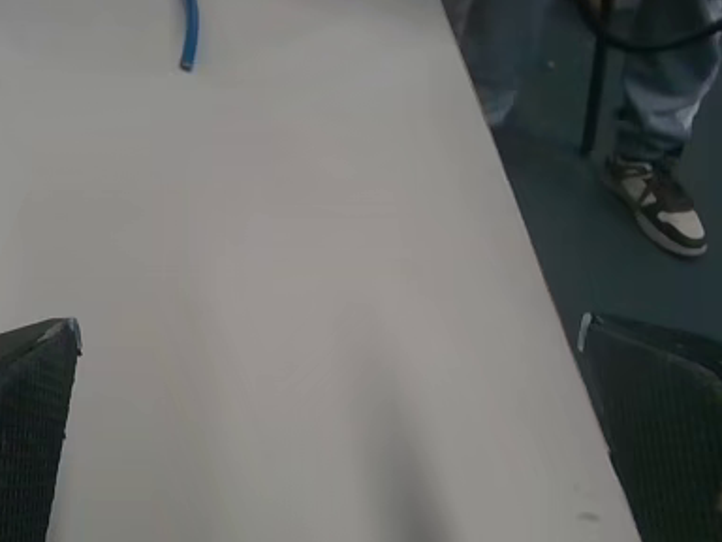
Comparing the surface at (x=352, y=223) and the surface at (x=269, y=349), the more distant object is the surface at (x=352, y=223).
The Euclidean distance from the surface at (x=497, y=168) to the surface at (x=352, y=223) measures 0.057 m.
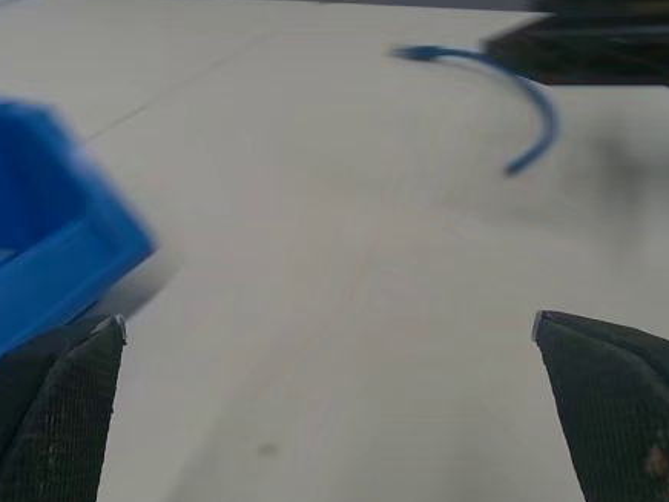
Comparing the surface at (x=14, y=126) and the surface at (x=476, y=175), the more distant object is the surface at (x=476, y=175).
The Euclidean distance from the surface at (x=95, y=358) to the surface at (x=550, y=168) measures 0.278 m.
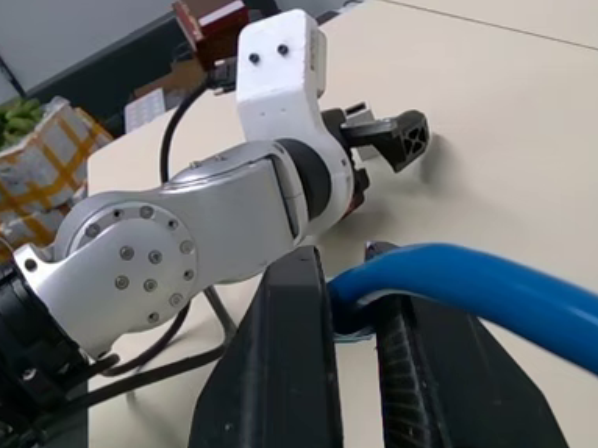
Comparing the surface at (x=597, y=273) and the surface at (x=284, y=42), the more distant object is the surface at (x=284, y=42).
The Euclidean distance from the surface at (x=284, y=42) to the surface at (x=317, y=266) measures 0.243 m.
